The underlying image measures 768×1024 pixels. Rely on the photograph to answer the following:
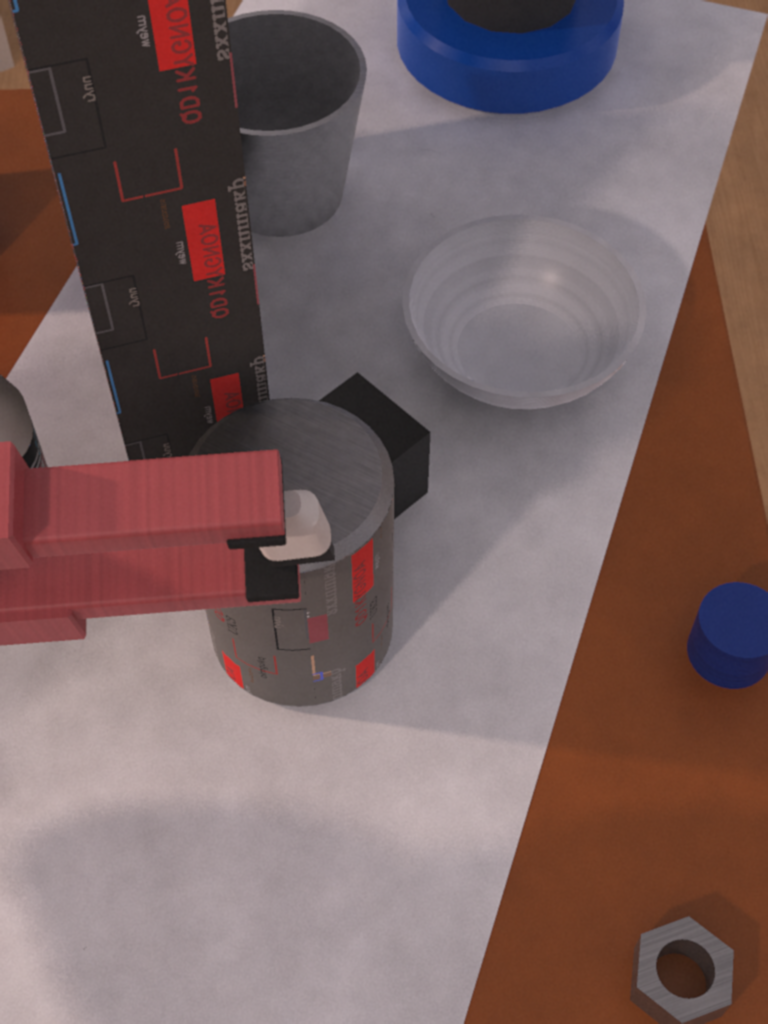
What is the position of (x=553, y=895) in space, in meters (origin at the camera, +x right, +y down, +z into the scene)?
(0.062, 0.141, 0.521)

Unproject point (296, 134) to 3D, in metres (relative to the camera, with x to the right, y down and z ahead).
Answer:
(-0.039, -0.169, 0.636)

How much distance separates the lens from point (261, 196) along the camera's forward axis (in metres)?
0.676

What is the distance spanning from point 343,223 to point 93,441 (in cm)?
17.4

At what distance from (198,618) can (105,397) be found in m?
0.126

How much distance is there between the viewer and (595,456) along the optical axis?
631mm

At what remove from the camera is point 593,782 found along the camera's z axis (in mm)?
546

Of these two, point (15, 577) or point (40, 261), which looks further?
point (40, 261)

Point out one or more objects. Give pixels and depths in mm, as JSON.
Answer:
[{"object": "can", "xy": [335, 594], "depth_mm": 494}, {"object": "cylinder", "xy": [731, 636], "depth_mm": 551}]

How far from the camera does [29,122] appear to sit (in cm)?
75.2

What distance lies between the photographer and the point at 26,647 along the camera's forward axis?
57.8 cm

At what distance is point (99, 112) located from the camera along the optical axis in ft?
1.326

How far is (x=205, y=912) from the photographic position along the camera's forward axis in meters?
0.518

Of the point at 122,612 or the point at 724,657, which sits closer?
the point at 122,612

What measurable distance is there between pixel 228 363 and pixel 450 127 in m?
0.297

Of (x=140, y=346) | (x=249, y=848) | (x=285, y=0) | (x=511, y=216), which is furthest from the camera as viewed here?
(x=285, y=0)

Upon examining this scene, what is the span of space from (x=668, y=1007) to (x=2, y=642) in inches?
10.00

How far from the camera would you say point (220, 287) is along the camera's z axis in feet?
1.564
